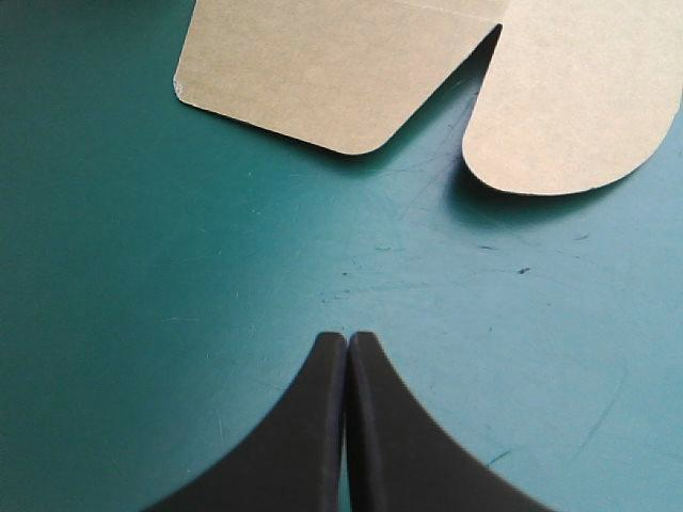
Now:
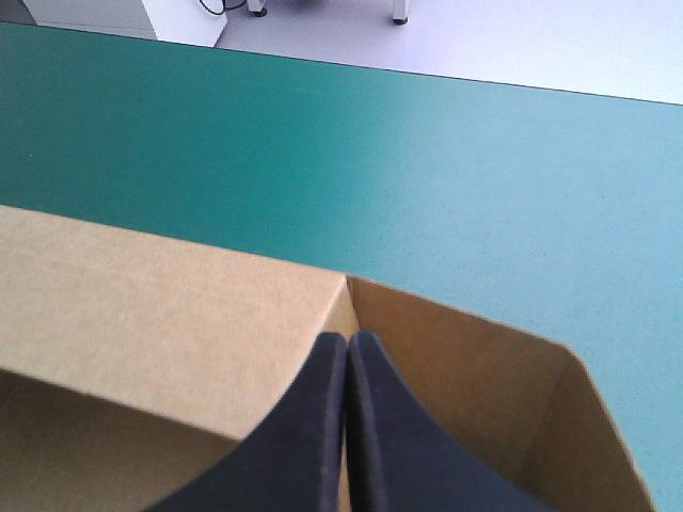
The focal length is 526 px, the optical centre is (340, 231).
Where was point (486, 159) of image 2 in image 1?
out of view
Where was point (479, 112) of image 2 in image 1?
out of view
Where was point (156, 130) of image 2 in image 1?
out of view
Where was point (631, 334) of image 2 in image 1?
out of view
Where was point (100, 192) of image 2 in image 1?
out of view
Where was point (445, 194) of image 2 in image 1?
out of view
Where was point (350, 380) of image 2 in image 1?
on the gripper
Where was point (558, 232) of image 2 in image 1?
out of view
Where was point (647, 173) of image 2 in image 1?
out of view
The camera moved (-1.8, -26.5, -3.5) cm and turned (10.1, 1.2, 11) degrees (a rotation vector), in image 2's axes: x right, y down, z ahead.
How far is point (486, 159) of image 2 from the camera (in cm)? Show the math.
In image 1: out of view, so can't triangulate
Depth by eye ≈ 53.3 cm
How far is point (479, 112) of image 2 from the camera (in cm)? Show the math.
In image 1: out of view, so can't triangulate
Depth by eye ≈ 57.2 cm
